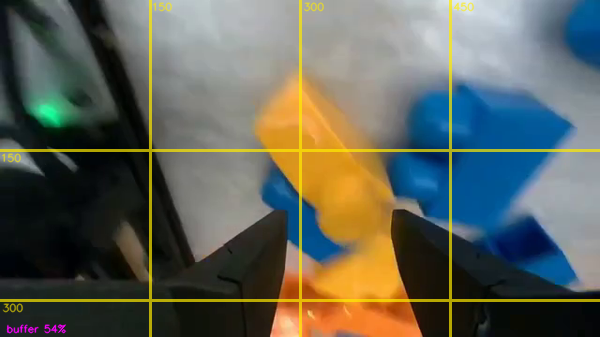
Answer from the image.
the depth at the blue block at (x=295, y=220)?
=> Looks like 165 mm.
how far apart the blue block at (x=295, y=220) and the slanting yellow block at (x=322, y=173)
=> 41 mm
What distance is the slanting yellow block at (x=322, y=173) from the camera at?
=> Depth: 135 mm.
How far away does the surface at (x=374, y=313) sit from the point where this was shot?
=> Estimated at 215 mm.
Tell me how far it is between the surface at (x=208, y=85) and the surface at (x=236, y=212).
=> I'd say 86 mm.
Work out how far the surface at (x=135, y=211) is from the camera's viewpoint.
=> 145 mm.
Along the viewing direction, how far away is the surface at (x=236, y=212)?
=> It's roughly 201 mm from the lens.
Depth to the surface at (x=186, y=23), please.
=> Roughly 133 mm from the viewpoint.
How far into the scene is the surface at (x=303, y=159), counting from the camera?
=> Somewhere near 133 mm.
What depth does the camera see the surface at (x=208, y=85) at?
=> Its depth is about 150 mm.
